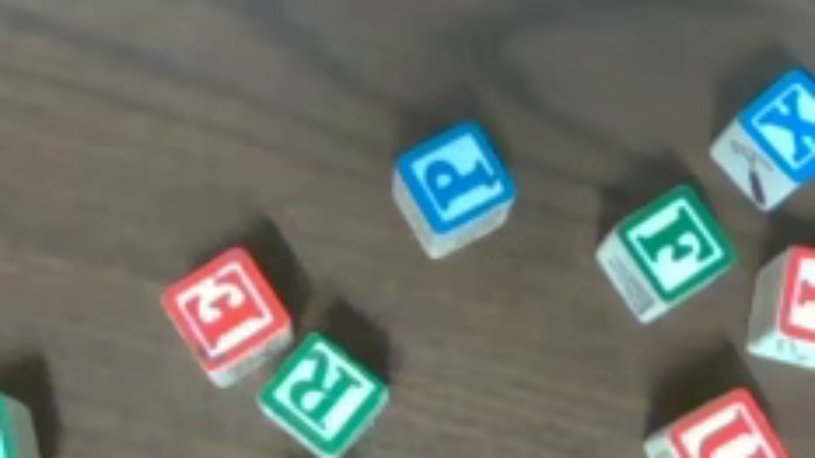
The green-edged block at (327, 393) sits 14 inches from the camera.
